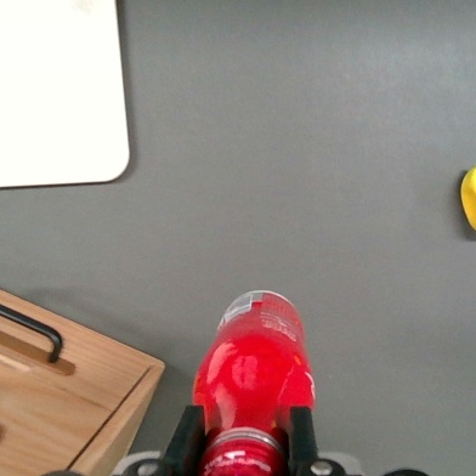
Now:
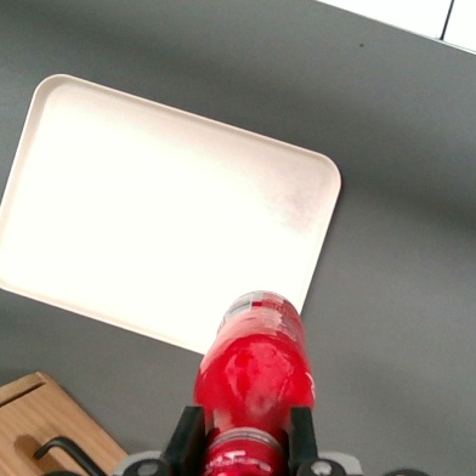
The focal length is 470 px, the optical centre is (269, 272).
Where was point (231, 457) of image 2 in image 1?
moved
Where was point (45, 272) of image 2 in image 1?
out of view
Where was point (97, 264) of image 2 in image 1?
out of view
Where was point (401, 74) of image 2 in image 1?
out of view
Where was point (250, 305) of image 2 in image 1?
moved
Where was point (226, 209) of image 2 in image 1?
[19, 39]
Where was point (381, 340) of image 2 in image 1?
[212, 110]
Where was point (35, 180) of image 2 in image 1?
out of view
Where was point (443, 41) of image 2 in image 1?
out of view
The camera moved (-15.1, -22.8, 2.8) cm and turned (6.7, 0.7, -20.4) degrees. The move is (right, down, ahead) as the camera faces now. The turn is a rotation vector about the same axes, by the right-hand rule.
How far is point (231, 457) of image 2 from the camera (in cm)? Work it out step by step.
Same point in image 1: it moved, so can't triangulate
Depth by eye ≈ 12.0 cm
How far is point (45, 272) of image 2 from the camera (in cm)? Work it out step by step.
Same point in image 1: out of view, so can't triangulate
Depth by eye ≈ 56.7 cm
